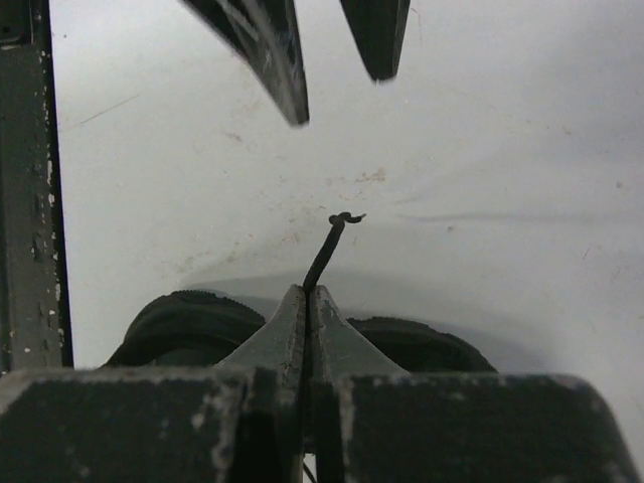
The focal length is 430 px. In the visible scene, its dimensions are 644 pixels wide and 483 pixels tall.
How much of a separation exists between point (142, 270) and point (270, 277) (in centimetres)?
10.8

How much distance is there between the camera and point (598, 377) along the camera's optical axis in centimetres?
34.5

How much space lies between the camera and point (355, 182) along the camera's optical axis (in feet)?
1.156

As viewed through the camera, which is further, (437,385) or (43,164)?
(43,164)

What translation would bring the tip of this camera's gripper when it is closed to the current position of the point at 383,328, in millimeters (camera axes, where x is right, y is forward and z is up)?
(51, 174, -47)

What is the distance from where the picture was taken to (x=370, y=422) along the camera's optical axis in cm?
3.2

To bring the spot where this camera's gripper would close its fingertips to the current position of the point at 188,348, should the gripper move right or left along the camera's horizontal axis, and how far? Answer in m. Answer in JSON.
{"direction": "left", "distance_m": 0.078}

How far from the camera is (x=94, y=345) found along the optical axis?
0.357 meters

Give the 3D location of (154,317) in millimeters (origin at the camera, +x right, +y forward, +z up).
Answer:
(-115, 294, -52)

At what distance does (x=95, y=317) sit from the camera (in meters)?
0.357

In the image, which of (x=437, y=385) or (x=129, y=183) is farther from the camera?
(x=129, y=183)

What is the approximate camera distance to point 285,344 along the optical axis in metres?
0.092

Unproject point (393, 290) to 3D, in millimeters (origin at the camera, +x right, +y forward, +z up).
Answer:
(57, 350, -39)

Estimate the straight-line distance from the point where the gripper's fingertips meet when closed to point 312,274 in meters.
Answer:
0.197

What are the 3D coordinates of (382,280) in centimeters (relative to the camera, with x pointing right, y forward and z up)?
(4.9, 35.1, -3.1)

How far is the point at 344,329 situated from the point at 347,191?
0.847ft

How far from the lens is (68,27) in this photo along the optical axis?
1.183 feet

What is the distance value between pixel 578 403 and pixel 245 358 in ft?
0.209

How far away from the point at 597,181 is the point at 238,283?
0.298m

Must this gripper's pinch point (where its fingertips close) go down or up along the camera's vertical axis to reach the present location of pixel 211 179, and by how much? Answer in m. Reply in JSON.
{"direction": "up", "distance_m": 0.069}

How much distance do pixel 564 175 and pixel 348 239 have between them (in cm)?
17.9

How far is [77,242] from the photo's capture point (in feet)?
1.175

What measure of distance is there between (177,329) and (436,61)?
0.284 meters

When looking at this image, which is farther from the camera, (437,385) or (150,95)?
(150,95)

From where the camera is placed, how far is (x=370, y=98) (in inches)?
13.89
